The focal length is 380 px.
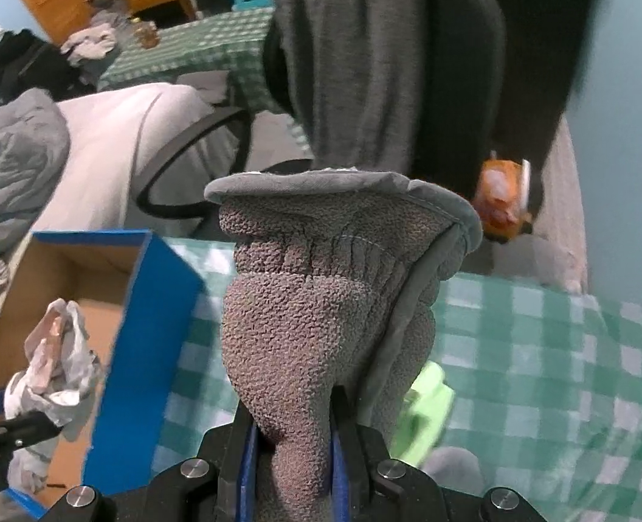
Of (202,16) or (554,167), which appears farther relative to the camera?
(202,16)

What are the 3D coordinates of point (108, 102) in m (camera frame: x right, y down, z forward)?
(-0.808, -0.649, 1.208)

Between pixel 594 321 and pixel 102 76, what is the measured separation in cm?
217.1

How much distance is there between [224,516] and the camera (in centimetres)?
6.0

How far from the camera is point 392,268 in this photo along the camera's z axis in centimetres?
10.8

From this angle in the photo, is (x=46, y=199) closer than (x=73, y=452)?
No

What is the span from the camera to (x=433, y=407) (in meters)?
0.305

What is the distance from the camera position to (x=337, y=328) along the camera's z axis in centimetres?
9.7

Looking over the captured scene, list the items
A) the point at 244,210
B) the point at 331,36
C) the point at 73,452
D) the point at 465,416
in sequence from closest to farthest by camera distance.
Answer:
1. the point at 244,210
2. the point at 465,416
3. the point at 73,452
4. the point at 331,36

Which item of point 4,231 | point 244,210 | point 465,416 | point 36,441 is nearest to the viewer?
point 244,210

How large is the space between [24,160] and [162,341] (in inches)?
39.70

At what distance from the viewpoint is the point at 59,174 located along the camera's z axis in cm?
103.5

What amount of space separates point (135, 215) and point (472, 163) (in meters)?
0.950

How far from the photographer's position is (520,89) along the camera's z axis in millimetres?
840

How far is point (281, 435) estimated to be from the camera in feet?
0.303

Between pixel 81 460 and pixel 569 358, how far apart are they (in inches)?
22.15

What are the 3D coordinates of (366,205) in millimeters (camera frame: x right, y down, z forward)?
(13, -15, 101)

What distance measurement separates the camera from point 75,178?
100.5 centimetres

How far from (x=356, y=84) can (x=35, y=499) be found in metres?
0.692

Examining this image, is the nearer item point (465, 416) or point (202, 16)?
point (465, 416)

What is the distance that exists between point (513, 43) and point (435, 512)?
1.007 metres

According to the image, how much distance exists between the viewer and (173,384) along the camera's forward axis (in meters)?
0.370

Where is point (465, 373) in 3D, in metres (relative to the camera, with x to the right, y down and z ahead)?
(0.139, 0.103, 0.326)
